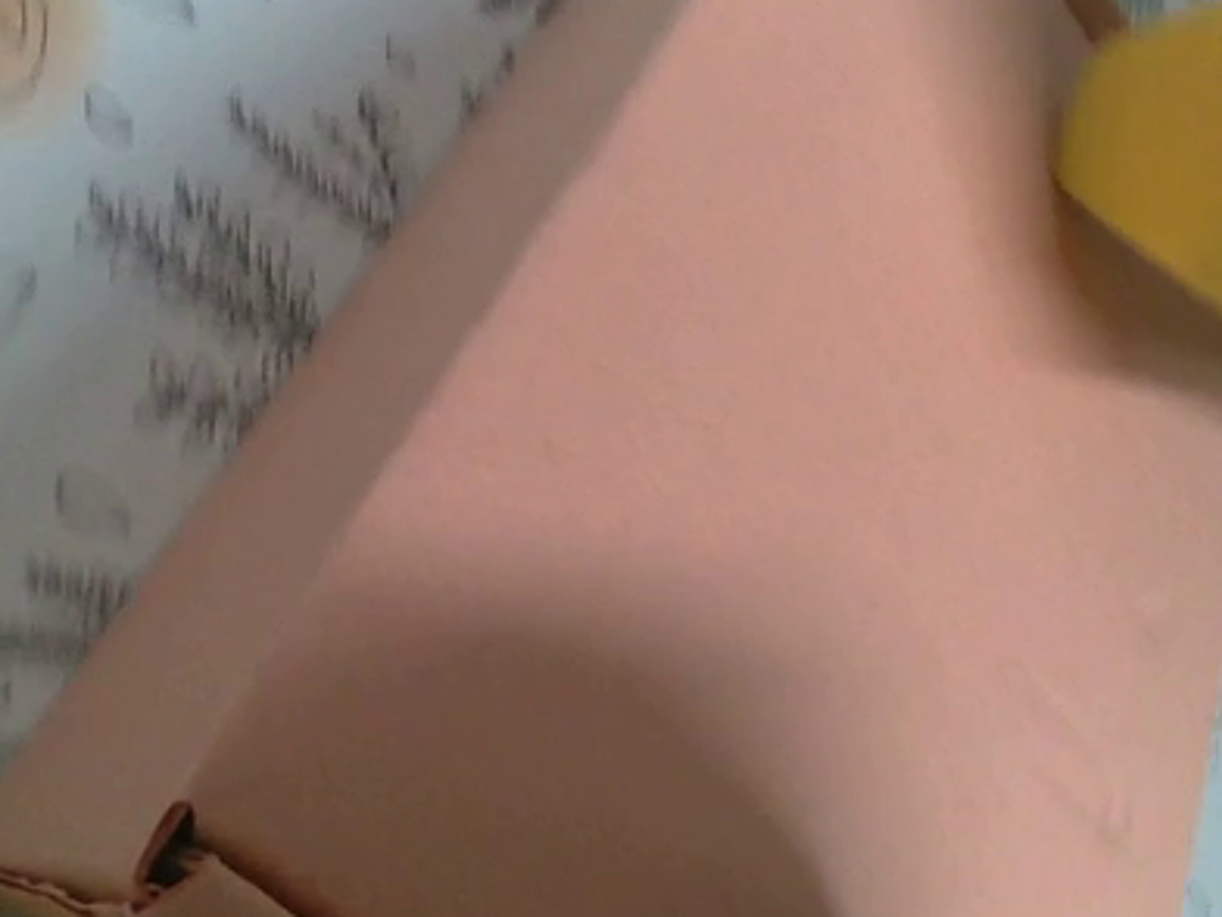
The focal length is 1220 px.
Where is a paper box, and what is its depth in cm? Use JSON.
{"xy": [706, 606], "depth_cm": 9.9}
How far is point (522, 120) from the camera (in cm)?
12.6
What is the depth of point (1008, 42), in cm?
13.8
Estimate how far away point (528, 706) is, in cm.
8.8
